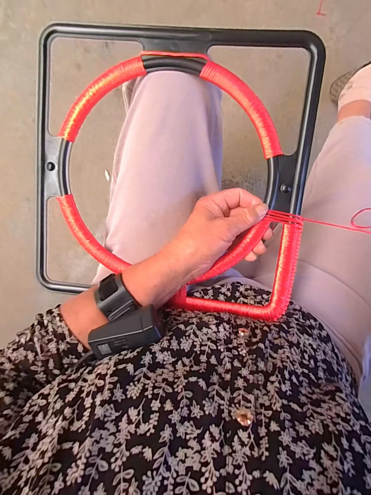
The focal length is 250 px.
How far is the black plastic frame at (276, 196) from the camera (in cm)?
30.1
